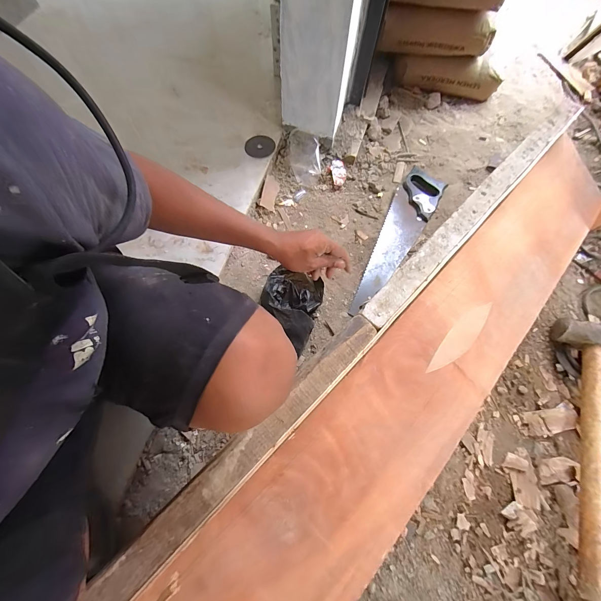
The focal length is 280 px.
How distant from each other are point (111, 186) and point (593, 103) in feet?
6.234

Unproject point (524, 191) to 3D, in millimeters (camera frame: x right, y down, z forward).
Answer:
(557, -270, 704)

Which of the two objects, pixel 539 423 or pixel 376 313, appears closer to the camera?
pixel 376 313

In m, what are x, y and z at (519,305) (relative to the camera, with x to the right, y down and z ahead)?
(0.496, 0.011, 0.642)

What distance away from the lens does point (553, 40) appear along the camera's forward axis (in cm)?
142.1

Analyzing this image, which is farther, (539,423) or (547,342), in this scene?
(547,342)

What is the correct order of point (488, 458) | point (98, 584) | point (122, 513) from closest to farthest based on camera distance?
1. point (98, 584)
2. point (122, 513)
3. point (488, 458)

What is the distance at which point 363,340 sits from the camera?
18.41 inches

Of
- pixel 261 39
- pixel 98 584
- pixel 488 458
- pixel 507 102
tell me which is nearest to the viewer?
pixel 98 584

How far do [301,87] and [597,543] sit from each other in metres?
1.121

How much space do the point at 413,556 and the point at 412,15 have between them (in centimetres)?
142.2

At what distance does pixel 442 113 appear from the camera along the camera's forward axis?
1.046m

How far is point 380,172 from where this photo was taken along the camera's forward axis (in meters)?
0.889

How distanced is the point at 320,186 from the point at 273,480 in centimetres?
75.1

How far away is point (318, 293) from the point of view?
26.91 inches

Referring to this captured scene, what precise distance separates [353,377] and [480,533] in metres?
0.394

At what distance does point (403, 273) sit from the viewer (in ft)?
1.715

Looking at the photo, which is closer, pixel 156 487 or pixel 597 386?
pixel 156 487

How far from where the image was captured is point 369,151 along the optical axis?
0.911m

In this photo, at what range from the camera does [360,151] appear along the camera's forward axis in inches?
35.44

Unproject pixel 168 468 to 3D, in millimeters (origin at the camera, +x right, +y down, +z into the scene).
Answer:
(-251, 321, 542)

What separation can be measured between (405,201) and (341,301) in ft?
1.262

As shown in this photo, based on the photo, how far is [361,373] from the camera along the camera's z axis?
0.498m
